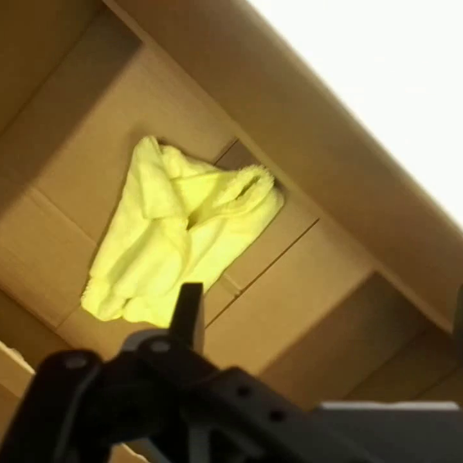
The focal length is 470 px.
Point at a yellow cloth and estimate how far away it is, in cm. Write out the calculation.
Location: (196, 211)
Edge pixels: (113, 217), (232, 261)
Size in pixels = √((232 - 113)² + (261 - 217)²) = 127 px
Actual size ≈ 12.0 cm
Distance = focal length × actual size / size in pixels = 470 × 12.0 / 127 = 44.4 cm
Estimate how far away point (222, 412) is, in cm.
8.6
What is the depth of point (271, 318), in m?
0.499
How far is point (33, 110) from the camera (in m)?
0.438
